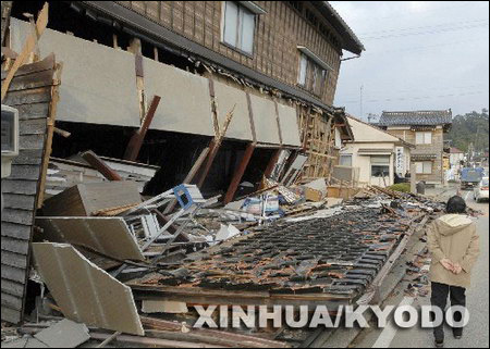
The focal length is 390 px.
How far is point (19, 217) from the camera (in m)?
4.512
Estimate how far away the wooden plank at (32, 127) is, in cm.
464.5
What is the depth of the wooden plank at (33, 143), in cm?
461.7
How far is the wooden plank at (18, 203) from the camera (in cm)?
454.3
